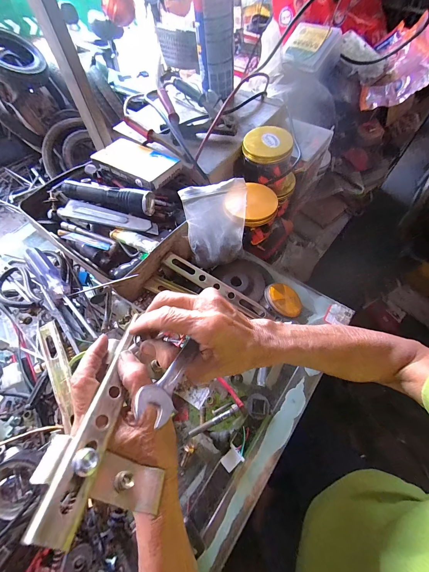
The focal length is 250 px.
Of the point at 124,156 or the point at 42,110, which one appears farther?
the point at 42,110

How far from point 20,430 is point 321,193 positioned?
0.703 m

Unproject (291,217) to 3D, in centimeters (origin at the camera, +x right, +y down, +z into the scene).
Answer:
(17.8, -15.7, 56.9)

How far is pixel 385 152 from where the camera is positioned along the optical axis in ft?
2.339

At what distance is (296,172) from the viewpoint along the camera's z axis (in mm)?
476

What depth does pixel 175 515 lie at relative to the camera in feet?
0.689

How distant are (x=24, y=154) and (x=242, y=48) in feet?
6.353

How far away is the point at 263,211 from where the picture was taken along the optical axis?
0.376 metres

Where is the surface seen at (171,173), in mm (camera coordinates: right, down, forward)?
(-69, -179, 396)

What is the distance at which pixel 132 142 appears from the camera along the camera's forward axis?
451mm

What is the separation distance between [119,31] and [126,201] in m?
2.615

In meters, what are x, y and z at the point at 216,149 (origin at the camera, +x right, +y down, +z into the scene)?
(0.004, -0.242, 0.437)

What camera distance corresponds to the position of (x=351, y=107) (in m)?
0.637

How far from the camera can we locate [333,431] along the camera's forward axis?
0.573 m

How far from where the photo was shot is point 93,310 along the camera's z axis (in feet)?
1.160

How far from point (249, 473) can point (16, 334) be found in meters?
0.353

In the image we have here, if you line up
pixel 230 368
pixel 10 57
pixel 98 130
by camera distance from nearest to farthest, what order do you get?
pixel 230 368 → pixel 98 130 → pixel 10 57

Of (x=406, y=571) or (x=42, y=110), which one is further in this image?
(x=42, y=110)

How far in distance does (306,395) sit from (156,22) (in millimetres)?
2701

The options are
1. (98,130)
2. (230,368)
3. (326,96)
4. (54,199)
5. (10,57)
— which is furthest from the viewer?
(10,57)

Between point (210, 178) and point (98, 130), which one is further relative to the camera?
point (98, 130)

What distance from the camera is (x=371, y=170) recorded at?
2.116ft

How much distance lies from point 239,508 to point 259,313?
0.217 m
